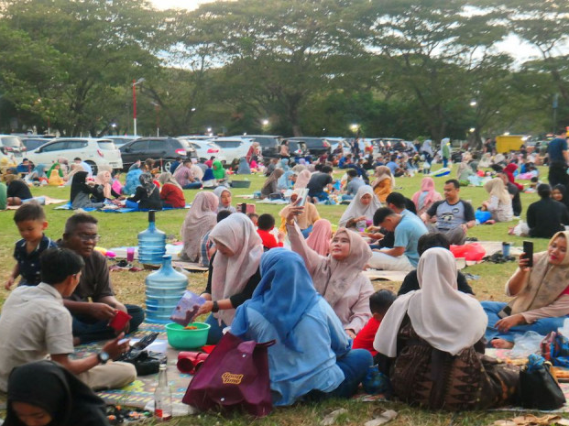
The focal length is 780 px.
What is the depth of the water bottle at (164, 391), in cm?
423.0
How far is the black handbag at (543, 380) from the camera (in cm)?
432.0
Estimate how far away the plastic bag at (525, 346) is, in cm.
543.0
